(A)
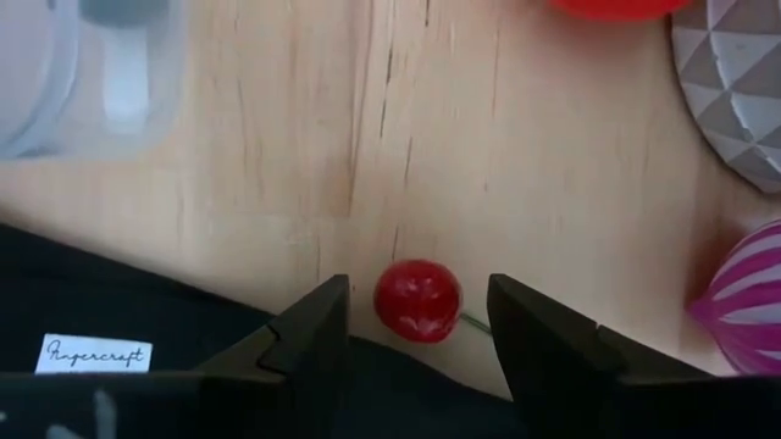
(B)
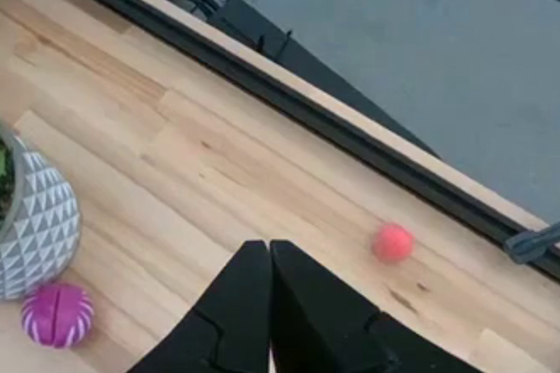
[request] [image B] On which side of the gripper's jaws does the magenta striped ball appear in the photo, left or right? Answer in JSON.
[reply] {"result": "left"}
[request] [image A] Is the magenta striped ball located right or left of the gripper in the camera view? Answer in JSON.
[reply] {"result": "right"}
